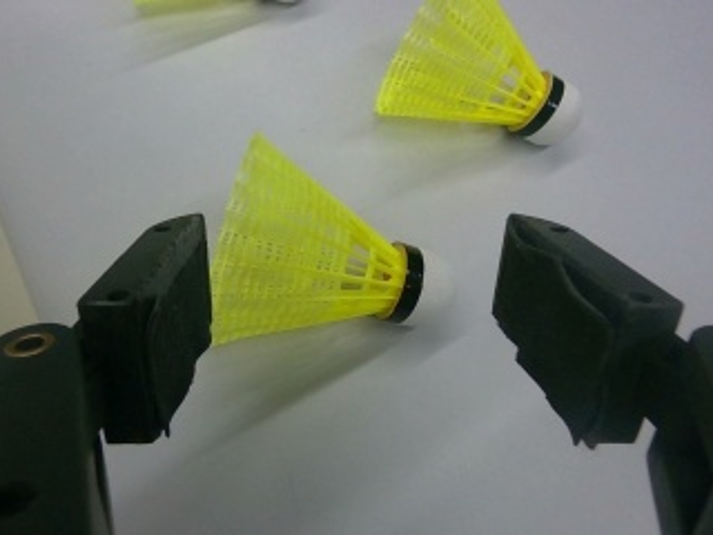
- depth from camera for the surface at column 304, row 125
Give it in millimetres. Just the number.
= 207
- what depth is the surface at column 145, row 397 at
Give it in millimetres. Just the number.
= 73
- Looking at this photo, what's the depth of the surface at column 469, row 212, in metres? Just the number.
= 0.200
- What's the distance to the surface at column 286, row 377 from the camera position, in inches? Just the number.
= 6.3
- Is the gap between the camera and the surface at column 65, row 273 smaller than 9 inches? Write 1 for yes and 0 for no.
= 1
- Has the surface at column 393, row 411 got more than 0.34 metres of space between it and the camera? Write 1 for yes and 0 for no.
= 0
